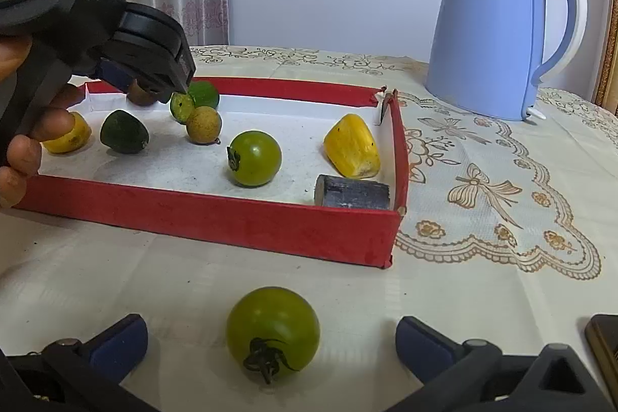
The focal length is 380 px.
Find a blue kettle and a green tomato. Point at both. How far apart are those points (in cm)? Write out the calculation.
Blue kettle: pixel (496, 30), depth ≈ 33.3 cm
Green tomato: pixel (273, 328), depth ≈ 12.8 cm
Offset across the image ≈ 36.8 cm
Depth offset = 33.3 − 12.8 = 20.5 cm
Distance = √(offset across the image² + depth offset²) = √(36.8² + 20.5²) = 42.1 cm
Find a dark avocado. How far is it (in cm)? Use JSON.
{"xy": [125, 131], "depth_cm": 26.4}
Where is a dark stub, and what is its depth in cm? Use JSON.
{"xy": [352, 192], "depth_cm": 17.7}
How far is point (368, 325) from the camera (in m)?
0.16
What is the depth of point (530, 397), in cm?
5.5
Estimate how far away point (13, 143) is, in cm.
12.5
